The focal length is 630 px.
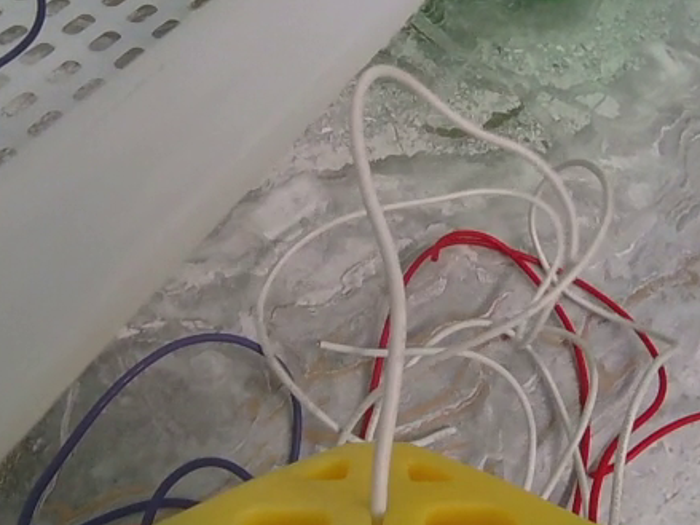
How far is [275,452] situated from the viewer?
0.484 feet

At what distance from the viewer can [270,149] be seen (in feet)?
0.20

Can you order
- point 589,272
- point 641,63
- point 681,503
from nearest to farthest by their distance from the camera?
point 681,503, point 589,272, point 641,63

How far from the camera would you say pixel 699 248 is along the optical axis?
7.96 inches

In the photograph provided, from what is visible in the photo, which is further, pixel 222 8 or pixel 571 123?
pixel 571 123

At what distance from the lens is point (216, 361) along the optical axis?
15.4 centimetres

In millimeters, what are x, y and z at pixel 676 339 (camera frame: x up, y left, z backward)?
(-23, -98, -184)

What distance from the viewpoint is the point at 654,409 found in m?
0.17

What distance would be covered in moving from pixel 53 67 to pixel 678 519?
207 millimetres

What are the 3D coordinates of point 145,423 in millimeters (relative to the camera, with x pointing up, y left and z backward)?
(-37, 46, -144)

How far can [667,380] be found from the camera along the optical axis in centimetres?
17.8

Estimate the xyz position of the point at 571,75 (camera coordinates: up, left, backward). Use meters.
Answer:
(0.069, -0.082, -0.226)

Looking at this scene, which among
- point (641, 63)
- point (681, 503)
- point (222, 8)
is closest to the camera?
point (222, 8)

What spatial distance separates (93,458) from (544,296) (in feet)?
0.41

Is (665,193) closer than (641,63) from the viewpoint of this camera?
Yes

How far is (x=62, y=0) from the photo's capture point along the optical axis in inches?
7.26

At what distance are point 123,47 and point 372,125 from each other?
77 mm

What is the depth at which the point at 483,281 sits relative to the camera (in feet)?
0.59

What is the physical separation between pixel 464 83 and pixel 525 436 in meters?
0.12

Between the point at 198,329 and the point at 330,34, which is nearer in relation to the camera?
the point at 330,34

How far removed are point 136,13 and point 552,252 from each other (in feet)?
0.48

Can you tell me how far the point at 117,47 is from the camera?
0.18 m
